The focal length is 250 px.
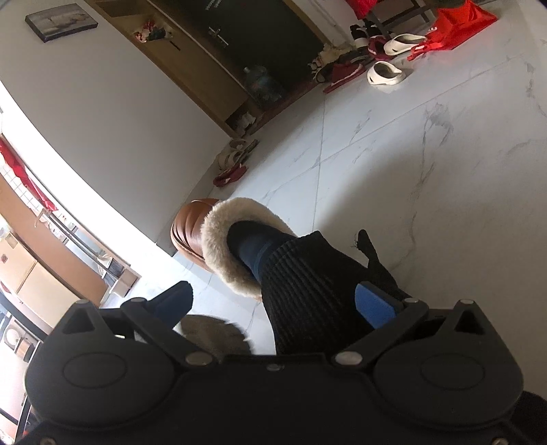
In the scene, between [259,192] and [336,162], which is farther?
[259,192]

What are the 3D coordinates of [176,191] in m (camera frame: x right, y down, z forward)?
(-0.503, -0.168, 1.238)

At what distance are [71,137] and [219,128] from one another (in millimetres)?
1083

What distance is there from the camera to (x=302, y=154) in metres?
0.78

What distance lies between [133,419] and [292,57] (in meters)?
2.67

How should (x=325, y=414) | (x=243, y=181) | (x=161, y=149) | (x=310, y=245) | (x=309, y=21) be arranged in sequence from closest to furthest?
(x=325, y=414) → (x=310, y=245) → (x=243, y=181) → (x=161, y=149) → (x=309, y=21)

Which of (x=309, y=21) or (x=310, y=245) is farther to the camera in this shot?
(x=309, y=21)

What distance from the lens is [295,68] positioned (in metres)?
2.18

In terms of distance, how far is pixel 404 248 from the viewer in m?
0.29

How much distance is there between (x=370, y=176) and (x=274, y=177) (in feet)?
1.34

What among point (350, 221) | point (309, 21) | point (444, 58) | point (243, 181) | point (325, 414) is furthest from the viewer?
point (309, 21)

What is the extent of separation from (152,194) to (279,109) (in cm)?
113.0

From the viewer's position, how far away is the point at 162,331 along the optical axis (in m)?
0.07

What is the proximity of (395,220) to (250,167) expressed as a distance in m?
0.89

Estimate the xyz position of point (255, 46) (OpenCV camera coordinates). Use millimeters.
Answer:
(-195, -1792, 2114)

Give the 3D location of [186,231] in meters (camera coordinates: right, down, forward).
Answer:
(-0.147, 0.011, 0.409)

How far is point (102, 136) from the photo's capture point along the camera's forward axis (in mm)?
992

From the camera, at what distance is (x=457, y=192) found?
27.1 cm

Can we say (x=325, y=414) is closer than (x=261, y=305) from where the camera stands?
Yes

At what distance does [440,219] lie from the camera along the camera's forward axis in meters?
0.27

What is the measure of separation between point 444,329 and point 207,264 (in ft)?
1.07

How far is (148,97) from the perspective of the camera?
1304 millimetres

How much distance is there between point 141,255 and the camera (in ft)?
3.75
